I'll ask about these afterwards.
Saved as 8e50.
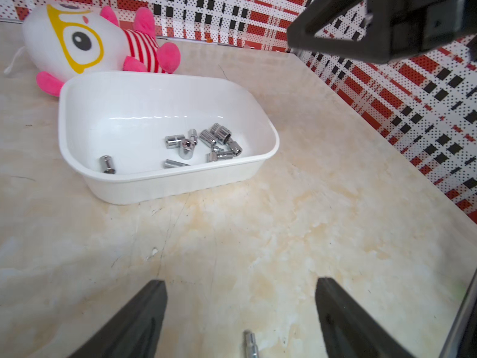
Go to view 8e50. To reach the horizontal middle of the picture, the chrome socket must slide right.
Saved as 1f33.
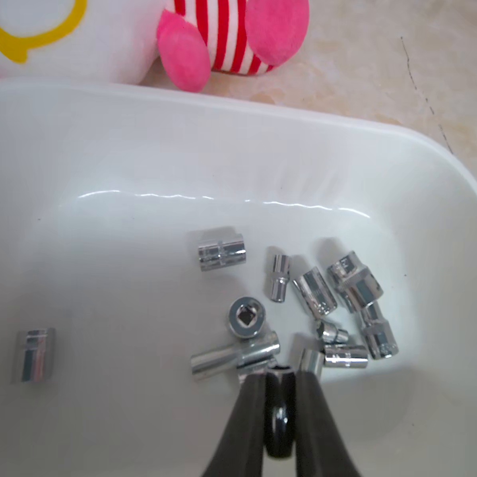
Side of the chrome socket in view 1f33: right.
